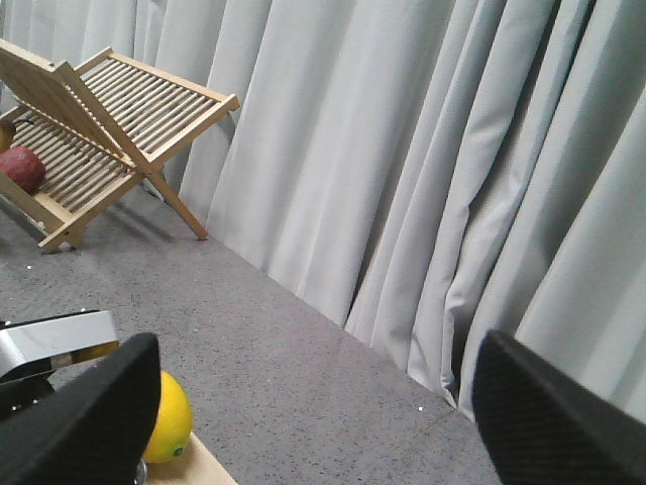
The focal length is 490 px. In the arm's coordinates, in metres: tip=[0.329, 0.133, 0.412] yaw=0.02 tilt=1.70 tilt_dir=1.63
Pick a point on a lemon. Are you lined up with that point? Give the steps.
Lemon: pixel (174, 426)
Spot straight below the gripper: below the image
Error right in the image ≈ -0.069 m
Error up in the image ≈ 0.236 m
Image right, in the arm's axes = (cos(yaw), sin(yaw)) = (cos(0.02), sin(0.02)) = (1.000, 0.020)
Image up, in the arm's axes = (-sin(yaw), cos(yaw)) = (-0.020, 1.000)
Move = error right · image right + error up · image up = -0.069 · (1.000, 0.020) + 0.236 · (-0.020, 1.000) = (-0.074, 0.235) m
Target = tip + move = (0.329, 0.133) + (-0.074, 0.235) = (0.255, 0.368) m
Distance to move = √((-0.074)² + 0.235²) = 0.246 m
Lined up (within 0.02 m)? 0.246 ≥ 0.02, so no
